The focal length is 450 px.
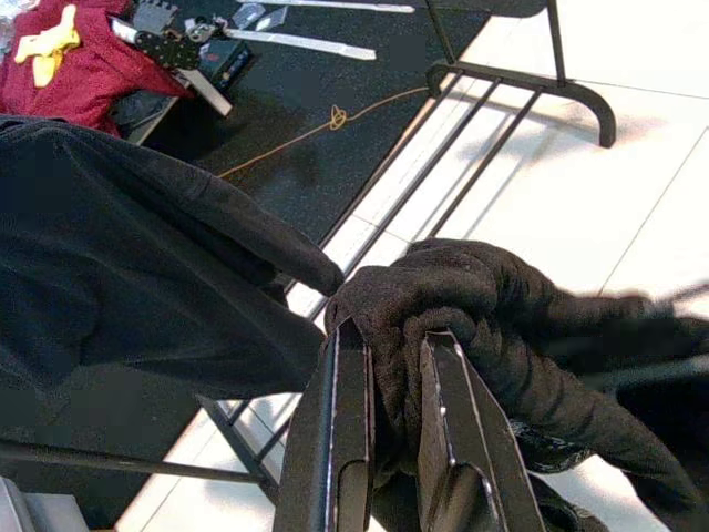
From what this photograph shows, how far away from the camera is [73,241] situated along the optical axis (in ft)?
1.14

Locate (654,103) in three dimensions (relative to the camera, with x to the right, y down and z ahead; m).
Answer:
(0.629, -0.344, 0.946)

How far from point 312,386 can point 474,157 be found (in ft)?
3.58

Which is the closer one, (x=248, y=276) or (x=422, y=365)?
(x=422, y=365)

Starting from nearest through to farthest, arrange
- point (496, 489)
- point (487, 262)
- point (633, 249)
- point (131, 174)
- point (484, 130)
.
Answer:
point (496, 489) < point (487, 262) < point (131, 174) < point (633, 249) < point (484, 130)

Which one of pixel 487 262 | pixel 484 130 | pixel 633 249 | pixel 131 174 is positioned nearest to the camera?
pixel 487 262

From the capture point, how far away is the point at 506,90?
113.6cm

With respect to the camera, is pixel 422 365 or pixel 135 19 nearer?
pixel 422 365

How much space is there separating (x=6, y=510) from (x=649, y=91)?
5.114 ft

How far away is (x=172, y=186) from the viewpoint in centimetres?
34.4

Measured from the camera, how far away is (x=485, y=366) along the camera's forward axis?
0.10 meters

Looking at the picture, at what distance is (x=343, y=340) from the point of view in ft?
0.28

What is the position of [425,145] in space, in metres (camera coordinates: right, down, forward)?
(0.178, -0.315, 1.179)

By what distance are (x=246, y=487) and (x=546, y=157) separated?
1.00 m

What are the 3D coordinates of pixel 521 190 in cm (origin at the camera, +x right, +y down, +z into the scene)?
(36.4, -16.8, 99.8)

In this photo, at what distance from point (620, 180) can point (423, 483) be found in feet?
3.31

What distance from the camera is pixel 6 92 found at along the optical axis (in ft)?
4.67

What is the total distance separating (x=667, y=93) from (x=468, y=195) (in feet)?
1.50

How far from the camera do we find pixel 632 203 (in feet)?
2.89

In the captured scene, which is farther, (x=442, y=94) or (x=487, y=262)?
(x=442, y=94)

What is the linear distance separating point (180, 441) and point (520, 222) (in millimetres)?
991

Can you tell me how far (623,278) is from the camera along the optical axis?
0.84 metres

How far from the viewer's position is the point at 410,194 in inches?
42.09
